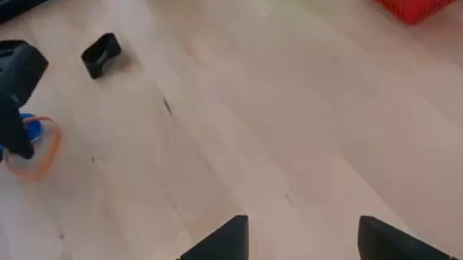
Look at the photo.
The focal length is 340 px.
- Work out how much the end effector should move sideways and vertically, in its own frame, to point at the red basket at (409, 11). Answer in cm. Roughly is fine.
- Right: 12 cm and up: 9 cm
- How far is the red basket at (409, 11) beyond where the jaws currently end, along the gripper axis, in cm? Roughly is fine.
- Approximately 26 cm
